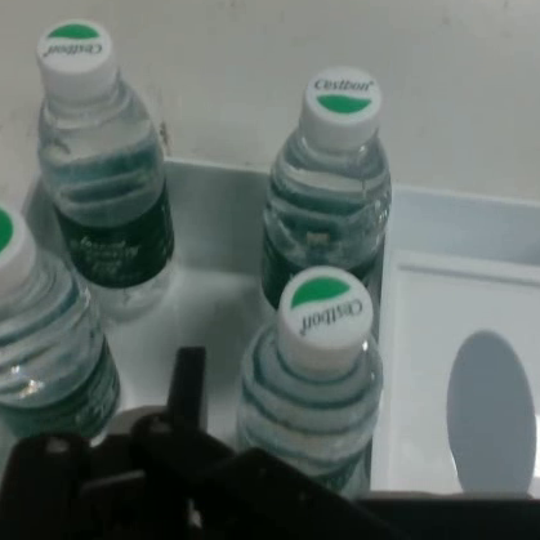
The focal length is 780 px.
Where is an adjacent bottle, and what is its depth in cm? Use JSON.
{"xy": [313, 371], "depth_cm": 26.9}
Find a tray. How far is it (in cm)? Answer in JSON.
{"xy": [487, 242], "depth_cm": 44.2}
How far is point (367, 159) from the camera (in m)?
0.332
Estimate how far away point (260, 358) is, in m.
0.292
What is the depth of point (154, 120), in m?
0.554
